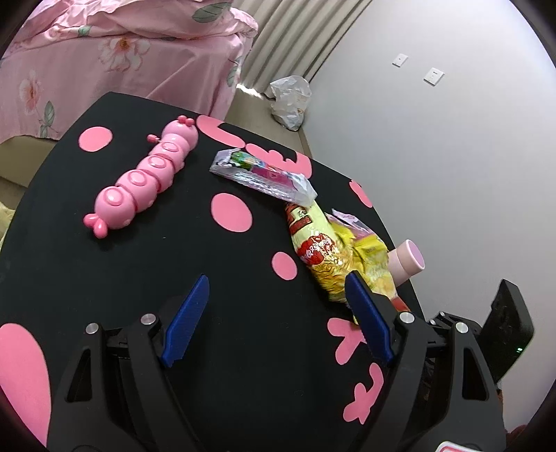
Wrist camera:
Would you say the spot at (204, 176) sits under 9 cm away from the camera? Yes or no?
No
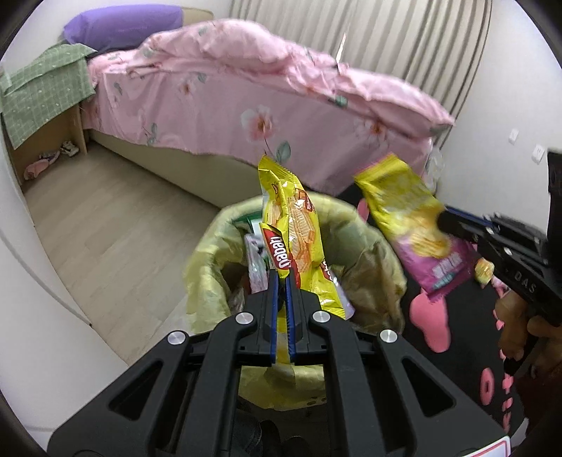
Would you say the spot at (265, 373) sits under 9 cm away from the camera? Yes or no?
No
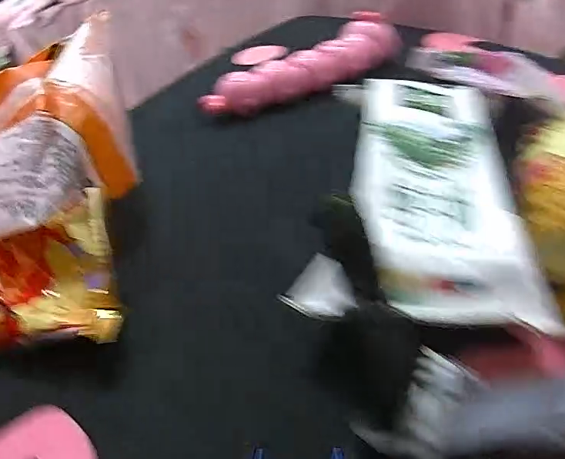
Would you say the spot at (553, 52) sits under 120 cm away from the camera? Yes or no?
Yes
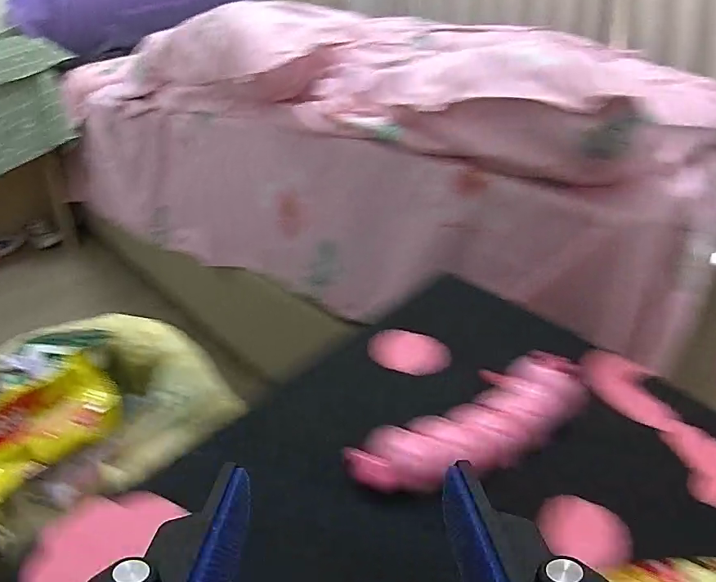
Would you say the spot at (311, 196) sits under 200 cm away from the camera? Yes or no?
Yes
